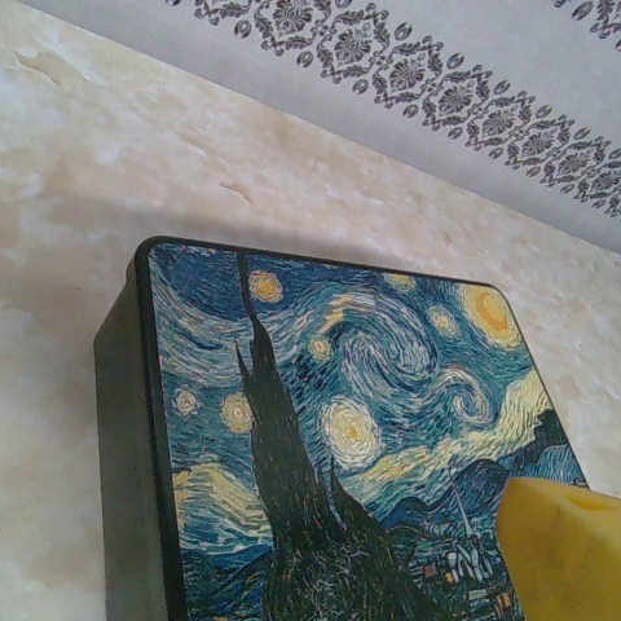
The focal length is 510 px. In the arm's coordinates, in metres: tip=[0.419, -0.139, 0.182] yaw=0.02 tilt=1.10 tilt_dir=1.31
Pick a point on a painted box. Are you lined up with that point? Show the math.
Painted box: pixel (317, 423)
Where the gripper would land, going straight down: (56, 577)
Error right in the picture: about 0.076 m
Error up in the picture: about 0.054 m
Picture right, in the arm's axes = (cos(yaw), sin(yaw)) = (cos(0.02), sin(0.02)) = (1.000, 0.020)
Picture up, in the arm's axes = (-sin(yaw), cos(yaw)) = (-0.020, 1.000)
Move = error right * picture right + error up * picture up = 0.076 * (1.000, 0.020) + 0.054 * (-0.020, 1.000) = (0.075, 0.056) m
Goal = tip + move = (0.419, -0.139) + (0.075, 0.056) = (0.494, -0.083) m
Length of the move = sqrt(0.075^2 + 0.056^2) = 0.094 m
Lined up (within 0.02 m)? 0.094 >= 0.02, so no
